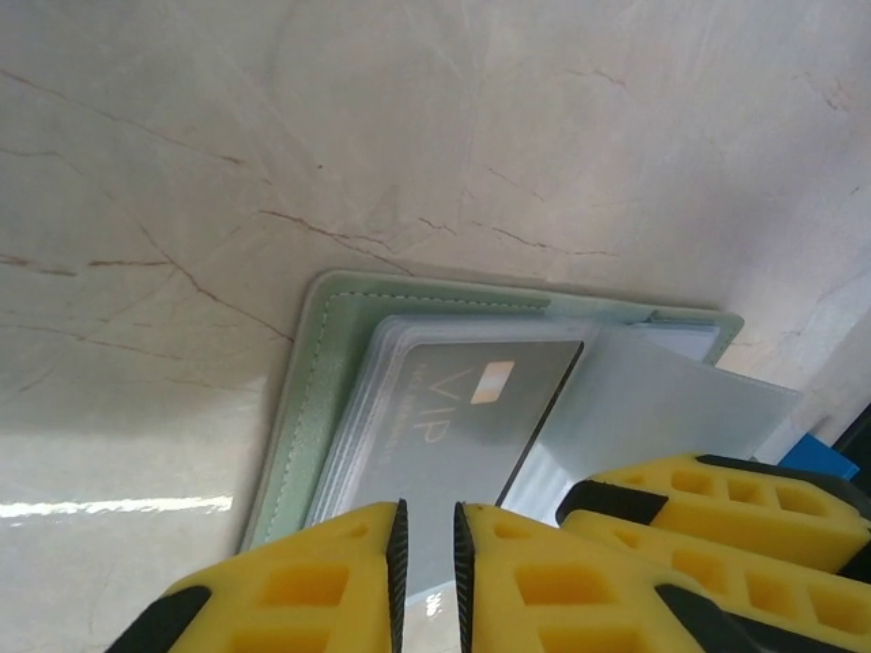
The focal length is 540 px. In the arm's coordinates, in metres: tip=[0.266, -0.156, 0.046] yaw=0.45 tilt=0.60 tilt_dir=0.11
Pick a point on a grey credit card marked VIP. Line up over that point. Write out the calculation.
Grey credit card marked VIP: at (463, 422)
Spot straight below the gripper: (369, 445)
Gap right in the picture ≈ 0.023 m
Gap up in the picture ≈ -0.006 m, after correcting for the viewing angle (in raw pixels, the point is above the landing spot)
Picture right, in the arm's axes = (cos(yaw), sin(yaw)) = (cos(0.45), sin(0.45)) = (0.900, 0.435)
Picture up, in the arm's axes = (-sin(yaw), cos(yaw)) = (-0.435, 0.900)
Move = gap right × picture right + gap up × picture up = 0.023 × (0.900, 0.435) + (-0.006) × (-0.435, 0.900) = (0.023, 0.005) m
Target = tip + move = (0.266, -0.156) + (0.023, 0.005) = (0.289, -0.151) m
Length of the move = √(0.023² + 0.005²) = 0.024 m
Lined up already (within 0.02 m)? 0.024 ≥ 0.02, so no
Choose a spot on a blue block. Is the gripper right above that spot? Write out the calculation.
Blue block: at (818, 456)
Spot straight below the gripper: (369, 445)
Gap right in the picture ≈ 0.318 m
Gap up in the picture ≈ -0.199 m
Picture right, in the arm's axes = (cos(yaw), sin(yaw)) = (cos(0.45), sin(0.45)) = (0.900, 0.435)
Picture up, in the arm's axes = (-sin(yaw), cos(yaw)) = (-0.435, 0.900)
Move = gap right × picture right + gap up × picture up = 0.318 × (0.900, 0.435) + (-0.199) × (-0.435, 0.900) = (0.373, -0.041) m
Target = tip + move = (0.266, -0.156) + (0.373, -0.041) = (0.639, -0.197) m
Length of the move = √(0.373² + (-0.041)²) = 0.375 m
Lined up (within 0.02 m)? 0.375 ≥ 0.02, so no
